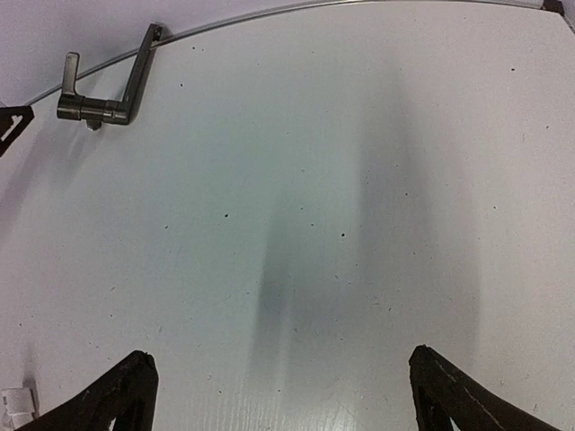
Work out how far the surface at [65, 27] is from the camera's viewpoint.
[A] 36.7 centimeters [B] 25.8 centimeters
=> A
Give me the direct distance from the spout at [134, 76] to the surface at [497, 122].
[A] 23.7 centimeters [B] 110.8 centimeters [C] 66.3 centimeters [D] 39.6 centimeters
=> D
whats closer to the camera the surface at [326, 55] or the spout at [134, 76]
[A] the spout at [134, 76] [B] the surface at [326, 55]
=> B
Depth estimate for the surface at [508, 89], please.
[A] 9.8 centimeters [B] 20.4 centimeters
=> B
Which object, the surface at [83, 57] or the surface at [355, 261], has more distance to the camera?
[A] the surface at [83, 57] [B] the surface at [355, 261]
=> A
